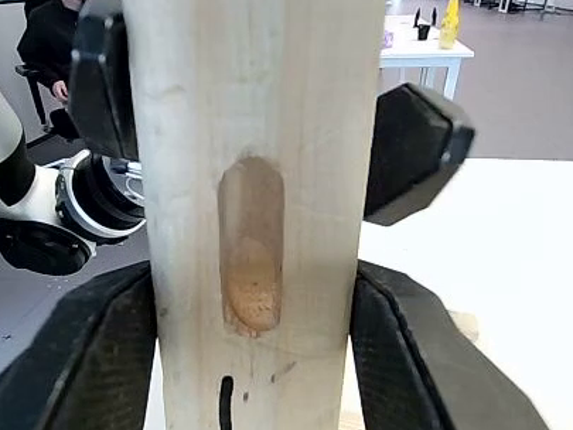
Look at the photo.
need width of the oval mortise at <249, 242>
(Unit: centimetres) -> 1.1
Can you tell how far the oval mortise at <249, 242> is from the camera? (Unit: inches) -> 3.1
